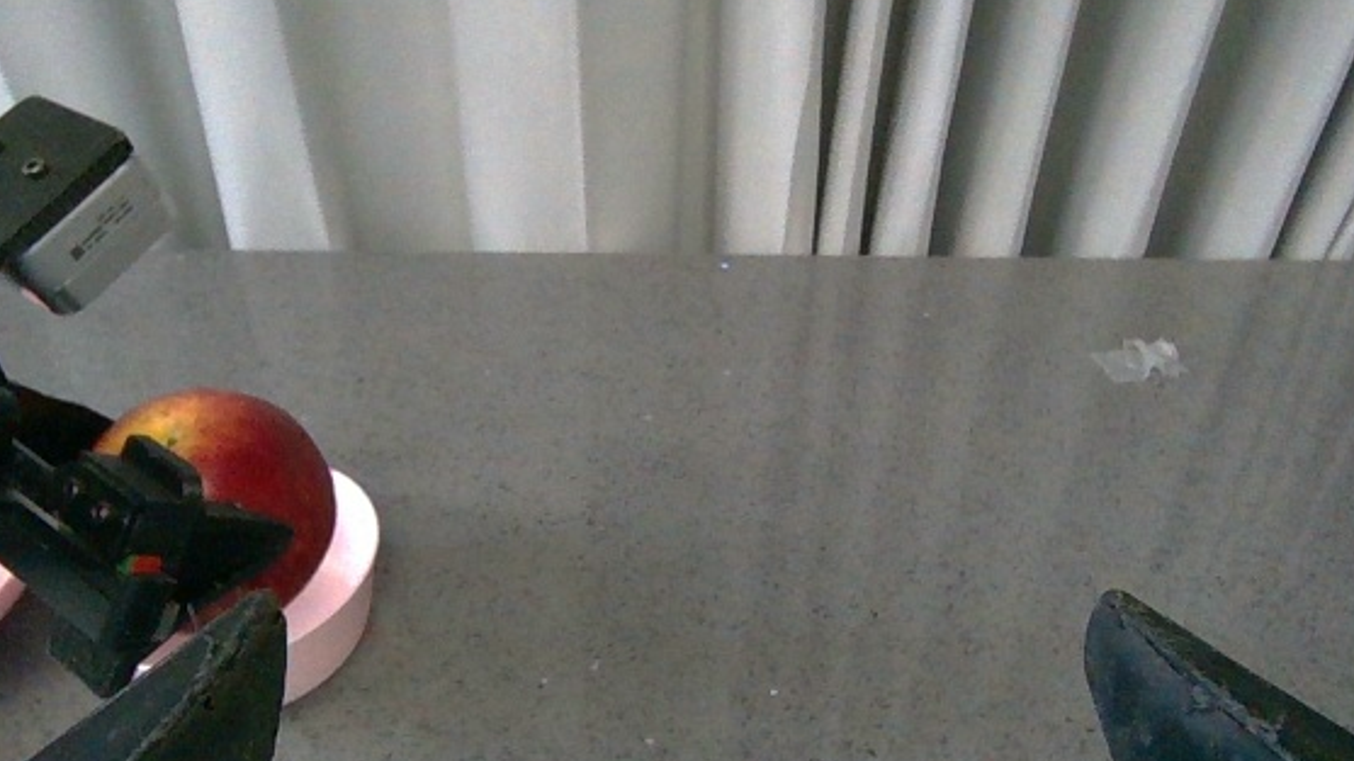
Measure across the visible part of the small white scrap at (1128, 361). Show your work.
Actual size ≈ 5.5 cm
Edge pixels: (1092, 361), (1180, 361)
Apparent size = 1180 − 1092 = 88 px
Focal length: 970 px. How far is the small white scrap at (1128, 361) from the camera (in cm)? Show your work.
Distance from the camera = focal length × actual size / apparent size = 970 × 5.5 / 88 = 60.6 cm
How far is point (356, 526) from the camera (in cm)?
41.1
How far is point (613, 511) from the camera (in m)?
0.474
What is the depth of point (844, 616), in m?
0.414
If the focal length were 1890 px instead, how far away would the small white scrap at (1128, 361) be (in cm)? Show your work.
Distance from the camera = focal length × actual size / apparent size = 1890 × 5.5 / 88 = 118.1 cm
